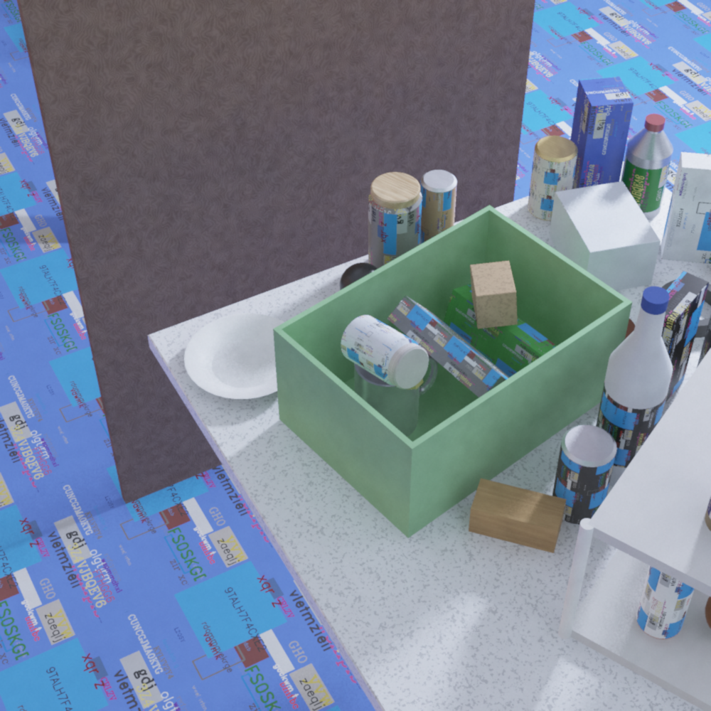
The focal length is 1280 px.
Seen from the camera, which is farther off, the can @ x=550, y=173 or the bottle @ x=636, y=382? the can
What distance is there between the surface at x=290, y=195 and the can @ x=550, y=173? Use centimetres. approx. 51 cm
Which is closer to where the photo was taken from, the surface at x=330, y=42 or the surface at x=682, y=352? the surface at x=682, y=352
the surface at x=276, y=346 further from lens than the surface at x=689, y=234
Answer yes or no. no
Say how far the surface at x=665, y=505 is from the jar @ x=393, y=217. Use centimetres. approx. 65 cm
